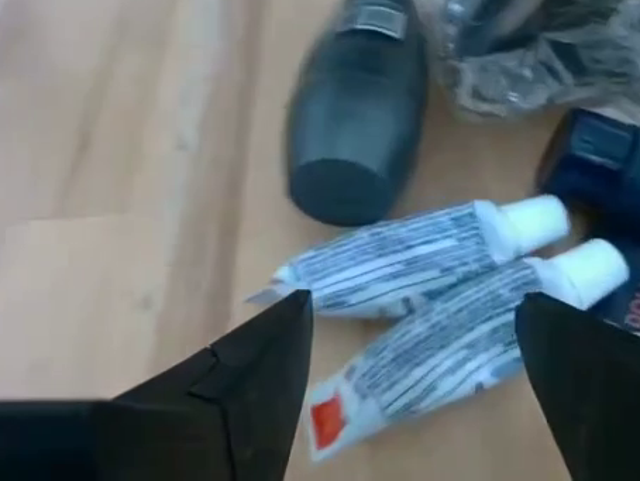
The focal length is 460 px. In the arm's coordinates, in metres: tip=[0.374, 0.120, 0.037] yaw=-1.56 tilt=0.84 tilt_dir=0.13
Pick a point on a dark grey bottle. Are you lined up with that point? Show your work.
Dark grey bottle: pixel (355, 100)
Going straight down, the gripper lands at: (415, 328)
Gap right in the picture ≈ -0.013 m
Gap up in the picture ≈ 0.061 m
Picture right, in the arm's axes = (cos(yaw), sin(yaw)) = (cos(-1.56), sin(-1.56)) = (0.011, -1.000)
Picture up, in the arm's axes = (-sin(yaw), cos(yaw)) = (1.000, 0.011)
Move = gap right × picture right + gap up × picture up = -0.013 × (0.011, -1.000) + 0.061 × (1.000, 0.011) = (0.061, 0.014) m
Goal = tip + move = (0.374, 0.120) + (0.061, 0.014) = (0.435, 0.134) m
Distance to move = √(0.061² + 0.014²) = 0.063 m
Lined up (within 0.02 m)? 0.063 ≥ 0.02, so no
